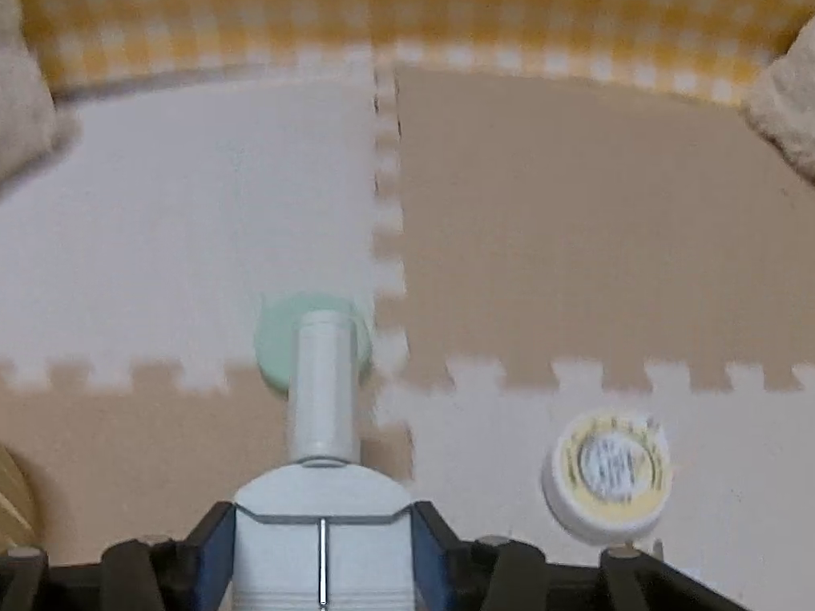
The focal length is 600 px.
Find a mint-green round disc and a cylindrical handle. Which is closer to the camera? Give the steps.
Mint-green round disc: at (272, 345), depth ≈ 25.6 cm
Cylindrical handle: at (321, 432), depth ≈ 14.2 cm
Comparison: 14.2 < 25.6
Closer to the camera: cylindrical handle
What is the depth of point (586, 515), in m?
0.197
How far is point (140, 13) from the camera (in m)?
0.384
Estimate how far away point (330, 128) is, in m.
0.374
